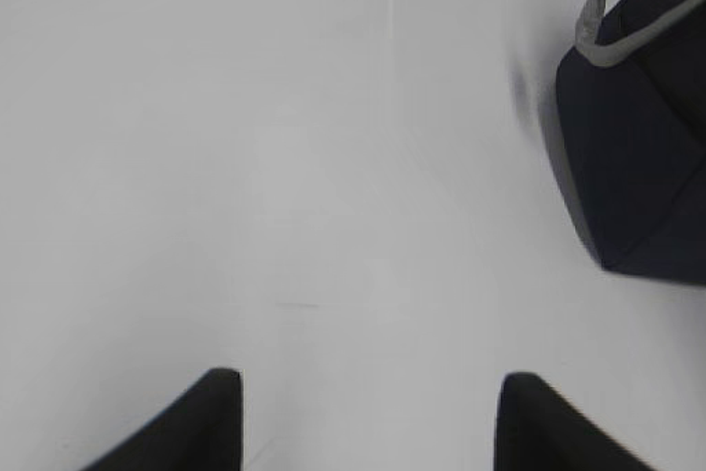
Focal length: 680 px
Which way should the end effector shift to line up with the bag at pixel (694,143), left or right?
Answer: Right
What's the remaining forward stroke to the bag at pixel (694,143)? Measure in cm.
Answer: 31.6 cm
